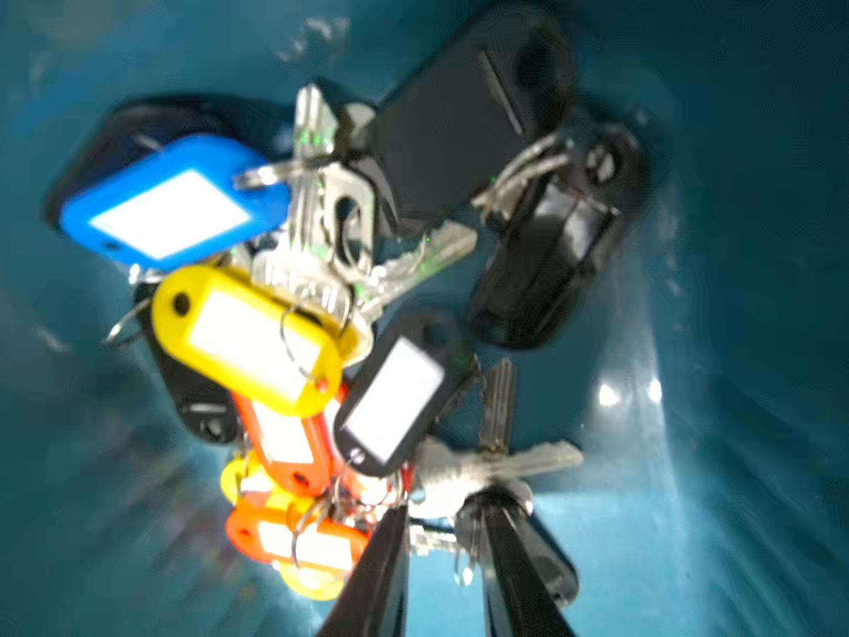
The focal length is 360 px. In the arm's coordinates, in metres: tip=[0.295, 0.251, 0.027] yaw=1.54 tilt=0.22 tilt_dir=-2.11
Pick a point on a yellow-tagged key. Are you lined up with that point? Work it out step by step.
Yellow-tagged key: at (217, 321)
Where the gripper would land: (463, 504)
Offset right in the picture ~ -0.056 m
Offset up in the picture ~ 0.051 m
Picture right, in the arm's axes = (cos(yaw), sin(yaw)) = (cos(1.54), sin(1.54)) = (0.031, 1.000)
Picture up, in the arm's axes = (-sin(yaw), cos(yaw)) = (-1.000, 0.031)
Move = offset right * picture right + offset up * picture up = -0.056 * (0.031, 1.000) + 0.051 * (-1.000, 0.031) = (-0.053, -0.054) m
Goal = tip + move = (0.295, 0.251) + (-0.053, -0.054) = (0.242, 0.197) m
Length of the move = sqrt((-0.053)**2 + (-0.054)**2) = 0.076 m
Lined up (within 0.02 m)? 0.076 >= 0.02, so no
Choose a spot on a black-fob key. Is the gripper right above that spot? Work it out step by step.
Black-fob key: at (415, 370)
Where the gripper would land: (463, 504)
Offset right in the picture ~ -0.011 m
Offset up in the picture ~ 0.041 m
Picture right, in the arm's axes = (cos(yaw), sin(yaw)) = (cos(1.54), sin(1.54)) = (0.031, 1.000)
Picture up, in the arm's axes = (-sin(yaw), cos(yaw)) = (-1.000, 0.031)
Move = offset right * picture right + offset up * picture up = -0.011 * (0.031, 1.000) + 0.041 * (-1.000, 0.031) = (-0.041, -0.010) m
Goal = tip + move = (0.295, 0.251) + (-0.041, -0.010) = (0.254, 0.241) m
Length of the move = sqrt((-0.041)**2 + (-0.010)**2) = 0.042 m
Lined up (within 0.02 m)? 0.042 >= 0.02, so no
